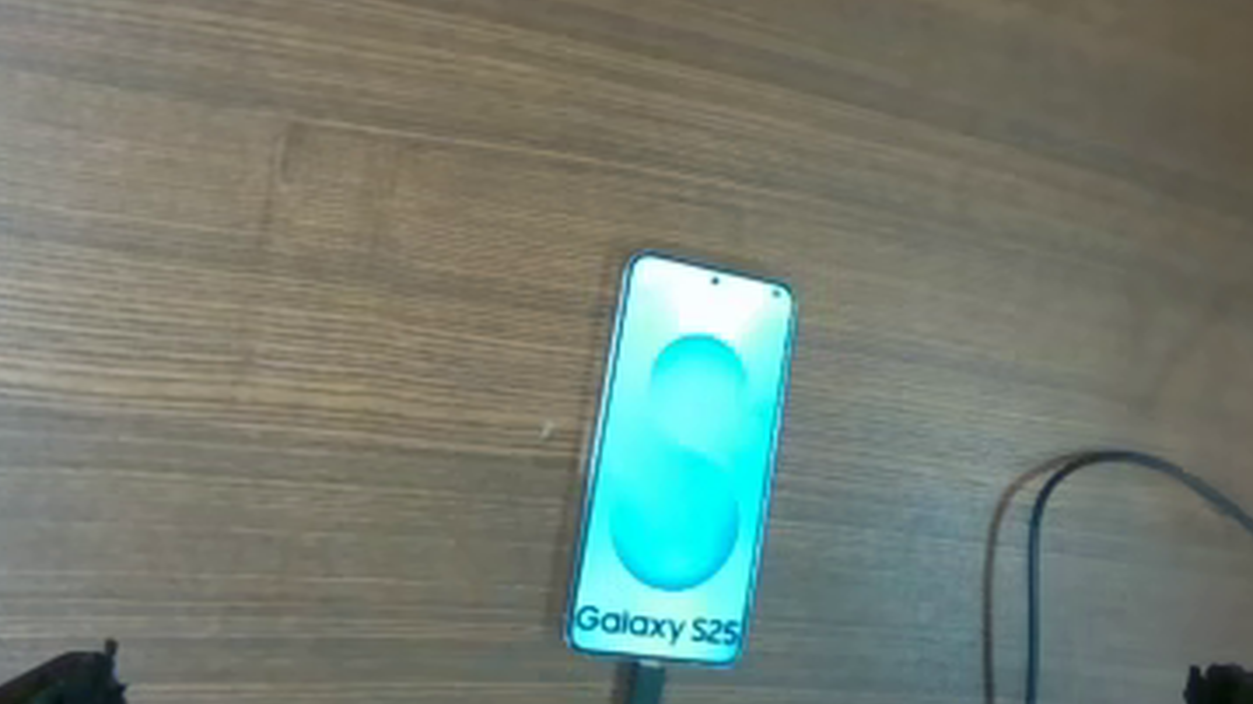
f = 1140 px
Width of the phone please. No need to be exact.
I'd estimate 3 in.
